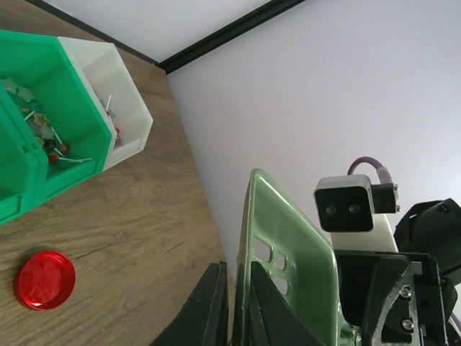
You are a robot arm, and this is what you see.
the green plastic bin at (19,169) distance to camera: 28.0 cm
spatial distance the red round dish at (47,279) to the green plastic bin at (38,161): 14.4 cm
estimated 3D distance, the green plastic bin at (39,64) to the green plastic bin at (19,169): 16.8 cm
